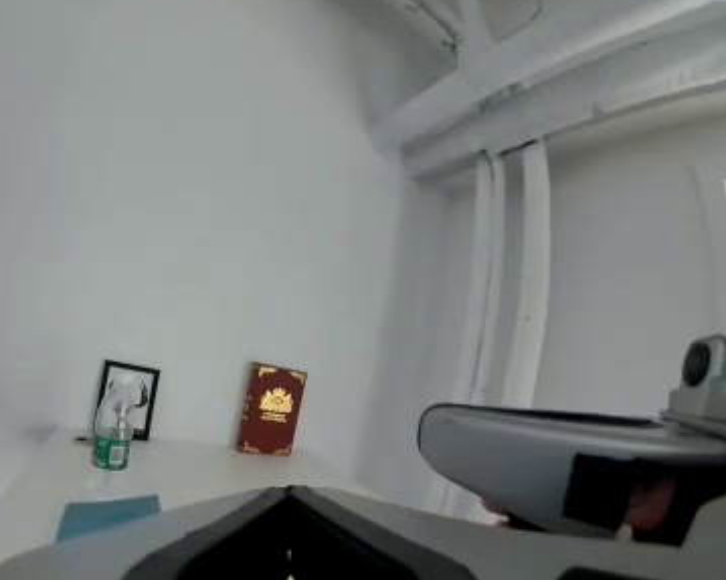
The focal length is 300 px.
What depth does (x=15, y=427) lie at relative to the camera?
1.284 feet

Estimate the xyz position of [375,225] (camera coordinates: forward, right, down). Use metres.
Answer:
(1.206, 0.050, -0.250)

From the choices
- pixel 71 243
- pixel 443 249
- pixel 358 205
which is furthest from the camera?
pixel 443 249

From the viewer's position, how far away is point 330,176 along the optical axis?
3.599 feet

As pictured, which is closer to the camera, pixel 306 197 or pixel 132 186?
pixel 132 186

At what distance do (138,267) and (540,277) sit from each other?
1.154m

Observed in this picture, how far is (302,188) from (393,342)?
2.182ft

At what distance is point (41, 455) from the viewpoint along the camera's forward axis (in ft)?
1.059

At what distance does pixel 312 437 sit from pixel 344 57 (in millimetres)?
1549

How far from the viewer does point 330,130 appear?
1121 millimetres

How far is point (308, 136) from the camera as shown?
105.4cm

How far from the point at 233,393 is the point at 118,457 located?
0.469 meters

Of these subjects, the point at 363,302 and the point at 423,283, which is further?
the point at 423,283

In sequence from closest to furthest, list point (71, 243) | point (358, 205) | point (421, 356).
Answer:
point (71, 243) → point (358, 205) → point (421, 356)

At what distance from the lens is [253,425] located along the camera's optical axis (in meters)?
0.782

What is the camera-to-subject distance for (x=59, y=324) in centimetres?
51.5

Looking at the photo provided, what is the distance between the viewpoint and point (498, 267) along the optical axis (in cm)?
102.5

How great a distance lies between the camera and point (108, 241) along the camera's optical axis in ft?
2.030

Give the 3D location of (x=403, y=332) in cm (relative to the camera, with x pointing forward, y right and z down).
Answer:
(125.2, 16.5, 16.9)

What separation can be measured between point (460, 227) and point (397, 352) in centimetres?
65.9

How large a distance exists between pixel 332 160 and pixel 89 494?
47.15 inches

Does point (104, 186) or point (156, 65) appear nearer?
point (104, 186)

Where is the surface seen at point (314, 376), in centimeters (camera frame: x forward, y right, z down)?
(97.5, -15.4, 28.8)
